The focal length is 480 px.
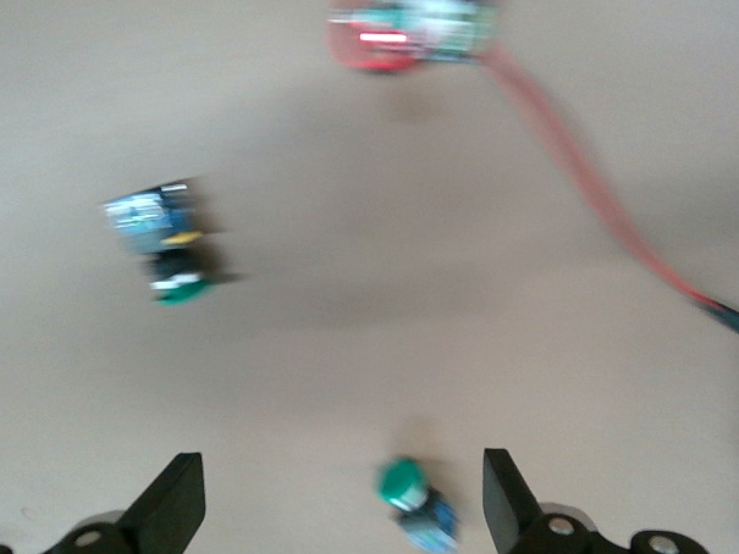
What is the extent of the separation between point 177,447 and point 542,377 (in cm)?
33.9

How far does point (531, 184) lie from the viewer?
0.851 ft

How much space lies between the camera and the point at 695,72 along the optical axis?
21.8 cm

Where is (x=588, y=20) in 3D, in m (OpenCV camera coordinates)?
(0.103, -0.121, 0.220)

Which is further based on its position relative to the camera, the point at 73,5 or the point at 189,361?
the point at 189,361

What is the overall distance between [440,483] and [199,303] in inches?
9.41

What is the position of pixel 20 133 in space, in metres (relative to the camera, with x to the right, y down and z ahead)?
(-0.243, -0.100, 0.331)

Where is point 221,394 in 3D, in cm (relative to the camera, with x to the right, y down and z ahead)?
(-12.5, 9.9, 39.9)

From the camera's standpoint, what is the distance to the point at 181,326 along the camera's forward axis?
1.232ft

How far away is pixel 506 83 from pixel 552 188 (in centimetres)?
6.1

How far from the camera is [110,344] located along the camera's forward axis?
1.332 feet

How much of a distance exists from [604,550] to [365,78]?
23.5 cm

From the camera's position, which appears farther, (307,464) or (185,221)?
(307,464)

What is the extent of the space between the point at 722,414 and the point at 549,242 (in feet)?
0.523

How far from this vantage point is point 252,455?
0.424 meters

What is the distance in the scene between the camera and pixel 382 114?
0.864ft

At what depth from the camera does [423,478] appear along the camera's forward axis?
0.380 metres

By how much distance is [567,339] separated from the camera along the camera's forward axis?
0.295 metres

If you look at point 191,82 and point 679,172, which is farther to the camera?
point 191,82

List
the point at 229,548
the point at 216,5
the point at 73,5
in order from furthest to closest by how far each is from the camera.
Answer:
the point at 229,548 → the point at 73,5 → the point at 216,5

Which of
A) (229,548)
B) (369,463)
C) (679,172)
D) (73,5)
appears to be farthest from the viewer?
(229,548)

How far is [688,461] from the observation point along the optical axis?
311mm

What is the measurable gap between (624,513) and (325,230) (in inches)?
11.92
